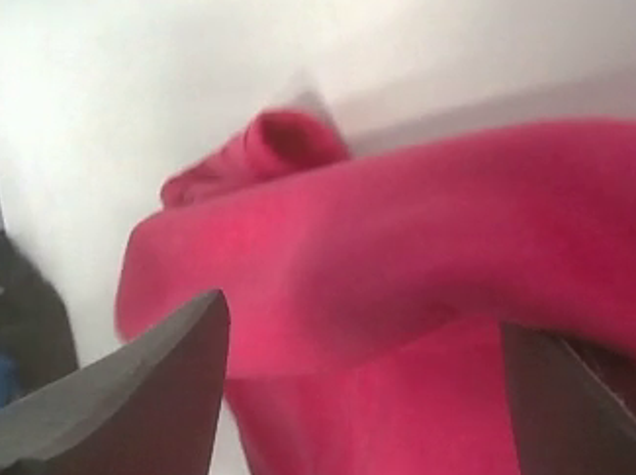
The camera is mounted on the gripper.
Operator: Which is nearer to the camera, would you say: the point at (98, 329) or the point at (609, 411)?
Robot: point at (609, 411)
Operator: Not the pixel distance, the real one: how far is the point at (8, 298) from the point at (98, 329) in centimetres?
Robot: 18.6
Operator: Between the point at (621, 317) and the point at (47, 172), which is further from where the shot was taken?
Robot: point at (47, 172)
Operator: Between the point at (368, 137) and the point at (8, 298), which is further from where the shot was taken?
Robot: point at (8, 298)
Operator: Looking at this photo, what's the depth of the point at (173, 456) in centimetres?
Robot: 10.8
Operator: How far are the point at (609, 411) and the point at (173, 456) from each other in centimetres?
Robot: 5.9
